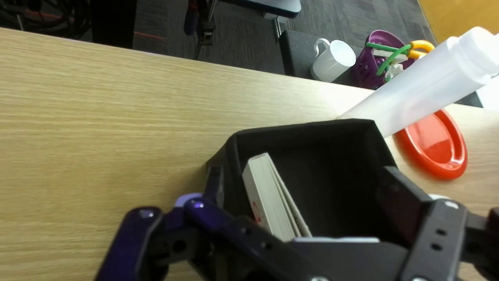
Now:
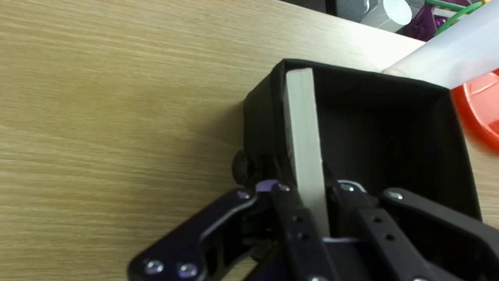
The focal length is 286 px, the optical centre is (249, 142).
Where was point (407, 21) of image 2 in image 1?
[352, 63]
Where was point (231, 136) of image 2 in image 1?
hidden
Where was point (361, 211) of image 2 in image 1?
on the gripper
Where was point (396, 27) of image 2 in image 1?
[344, 68]
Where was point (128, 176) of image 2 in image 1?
hidden
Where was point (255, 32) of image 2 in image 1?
[223, 99]
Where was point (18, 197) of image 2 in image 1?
out of view
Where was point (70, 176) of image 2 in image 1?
[62, 259]
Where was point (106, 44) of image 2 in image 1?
[88, 127]
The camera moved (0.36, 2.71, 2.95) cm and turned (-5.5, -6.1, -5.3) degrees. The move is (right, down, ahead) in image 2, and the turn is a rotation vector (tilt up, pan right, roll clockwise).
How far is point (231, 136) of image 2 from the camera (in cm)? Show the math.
In image 1: hidden, so can't triangulate
Estimated depth ~ 23.0 cm
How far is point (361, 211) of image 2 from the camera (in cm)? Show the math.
In image 1: it moves with the camera, so can't triangulate
Estimated depth ~ 10.2 cm
